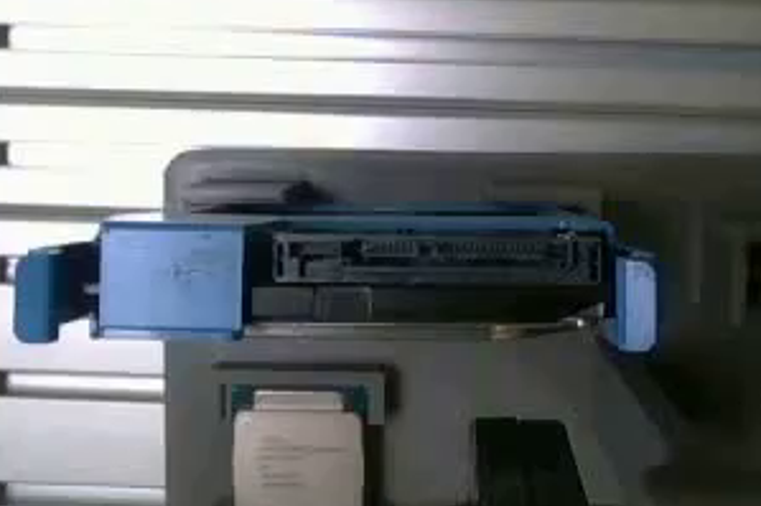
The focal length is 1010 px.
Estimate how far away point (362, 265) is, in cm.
18.4
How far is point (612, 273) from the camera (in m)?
0.185
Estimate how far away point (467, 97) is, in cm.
33.7
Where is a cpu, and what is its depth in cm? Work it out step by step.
Location: (306, 458)
Opposite edges: (232, 458), (365, 458)
Span in the image = 365 - 232 = 133 px
True span: about 4.3 cm
Depth = focal length * true span / span in the image = 1010 * 4.3 / 133 = 32.7 cm
